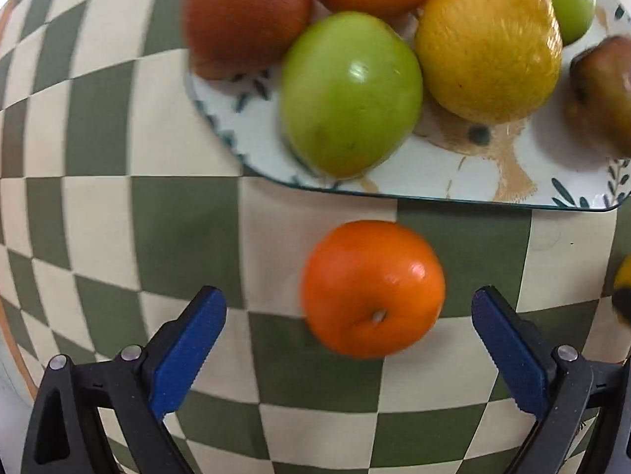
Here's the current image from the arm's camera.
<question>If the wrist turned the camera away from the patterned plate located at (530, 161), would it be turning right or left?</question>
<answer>Left.</answer>
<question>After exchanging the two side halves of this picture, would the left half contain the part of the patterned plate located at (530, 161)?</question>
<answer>Yes.</answer>
